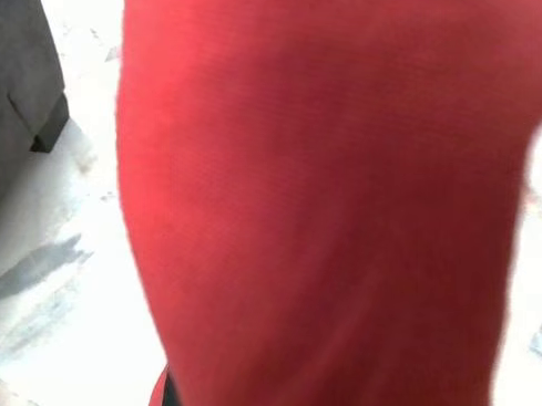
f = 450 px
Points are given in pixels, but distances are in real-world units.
1. What distance is there between pixel (483,247) and pixel (296,122)? Use a full sentence.
Pixel (483,247) and pixel (296,122) sit about 35 millimetres from each other.
2. Let me know the depth of pixel (225,366). Use a full sentence.
From where the picture was taken, pixel (225,366) is about 71 millimetres away.
3. Which is closest to the camera between pixel (37,393) and pixel (254,320)? Use a full sentence.
Between pixel (254,320) and pixel (37,393), the nearer to the camera turns out to be pixel (254,320).
4. How far does the camera sit from pixel (483,247)? Use a full sentence.
Pixel (483,247) appears at a camera distance of 71 millimetres.
5. Find the real distance, not the image one, between pixel (254,320) and pixel (336,389). Use a full sentence.
A straight line from pixel (254,320) to pixel (336,389) would be 16 millimetres long.
6. Depth reading at pixel (296,122)? Use a full sentence.
The depth at pixel (296,122) is 77 millimetres.
